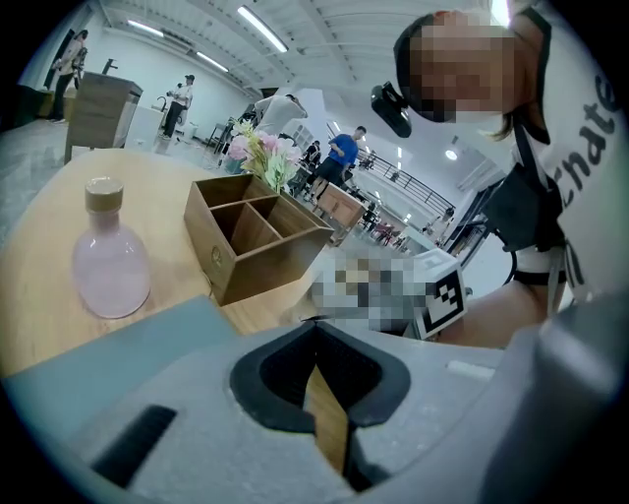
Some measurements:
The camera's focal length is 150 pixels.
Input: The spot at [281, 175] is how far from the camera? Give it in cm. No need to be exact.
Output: Approx. 27 cm.
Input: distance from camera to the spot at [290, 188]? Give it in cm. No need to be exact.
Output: Approx. 231 cm.
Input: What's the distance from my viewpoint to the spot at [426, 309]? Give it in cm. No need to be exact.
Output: Approx. 12 cm.
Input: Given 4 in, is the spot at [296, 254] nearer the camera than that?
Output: No.
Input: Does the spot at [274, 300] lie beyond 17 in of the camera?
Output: No.
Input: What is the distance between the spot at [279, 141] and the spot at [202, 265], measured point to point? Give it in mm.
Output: Approx. 262 mm.
